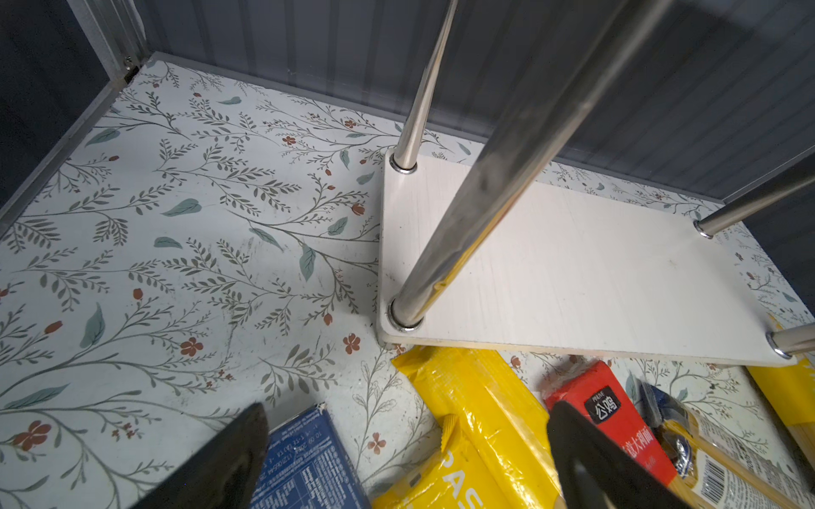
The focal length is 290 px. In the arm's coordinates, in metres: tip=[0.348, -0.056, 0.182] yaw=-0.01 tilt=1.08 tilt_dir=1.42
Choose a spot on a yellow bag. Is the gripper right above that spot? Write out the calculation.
Yellow bag: pixel (465, 382)
Where the gripper would land: (350, 445)
Gap right in the picture ≈ 0.093 m
Gap up in the picture ≈ 0.043 m
Picture right, in the arm's axes = (cos(yaw), sin(yaw)) = (cos(-0.01), sin(-0.01)) = (1.000, -0.010)
Picture up, in the arm's axes = (-sin(yaw), cos(yaw)) = (0.010, 1.000)
Move = gap right × picture right + gap up × picture up = 0.093 × (1.000, -0.010) + 0.043 × (0.010, 1.000) = (0.093, 0.042) m
Target = tip + move = (0.348, -0.056) + (0.093, 0.042) = (0.441, -0.014) m
Distance to move = √(0.093² + 0.042²) = 0.102 m
Lined up (within 0.02 m)? 0.102 ≥ 0.02, so no
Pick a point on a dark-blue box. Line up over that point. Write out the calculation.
Dark-blue box: pixel (307, 478)
Where the gripper would land: (350, 445)
Gap right in the picture ≈ -0.030 m
Gap up in the picture ≈ -0.018 m
Picture right, in the arm's axes = (cos(yaw), sin(yaw)) = (cos(-0.01), sin(-0.01)) = (1.000, -0.010)
Picture up, in the arm's axes = (-sin(yaw), cos(yaw)) = (0.010, 1.000)
Move = gap right × picture right + gap up × picture up = -0.030 × (1.000, -0.010) + (-0.018) × (0.010, 1.000) = (-0.030, -0.018) m
Target = tip + move = (0.348, -0.056) + (-0.030, -0.018) = (0.318, -0.074) m
Distance to move = √((-0.030)² + (-0.018)²) = 0.035 m
Already lined up (within 0.02 m)? 0.035 ≥ 0.02, so no
